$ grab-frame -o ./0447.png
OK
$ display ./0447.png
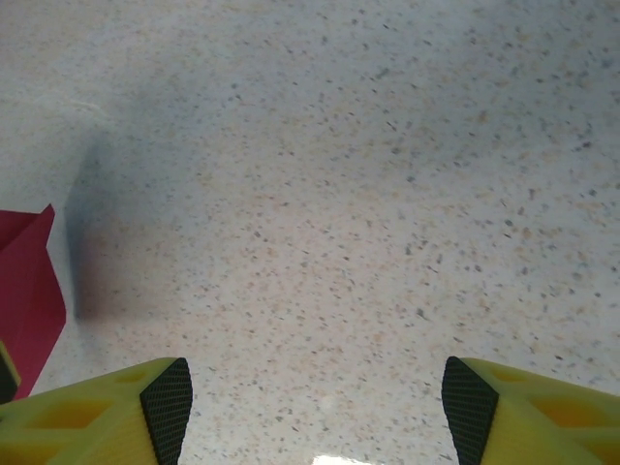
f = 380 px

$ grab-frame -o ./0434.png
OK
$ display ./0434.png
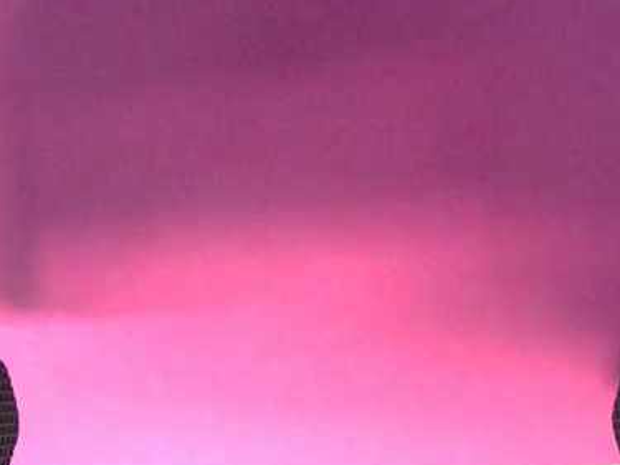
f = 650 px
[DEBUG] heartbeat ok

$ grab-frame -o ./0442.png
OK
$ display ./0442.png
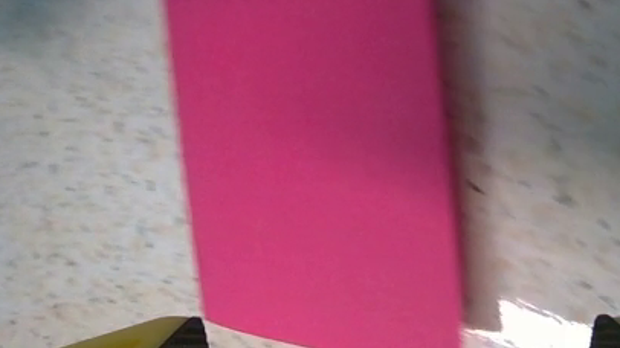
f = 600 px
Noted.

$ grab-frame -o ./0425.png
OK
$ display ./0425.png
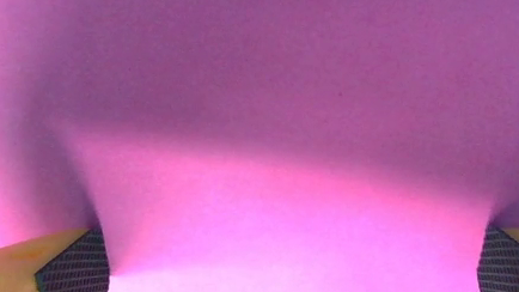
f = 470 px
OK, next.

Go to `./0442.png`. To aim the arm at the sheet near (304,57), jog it 2.5 centimetres left and 1.7 centimetres up.
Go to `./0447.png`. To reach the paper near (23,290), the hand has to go left.
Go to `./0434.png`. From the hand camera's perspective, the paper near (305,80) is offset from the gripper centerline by 4.1 centimetres up.
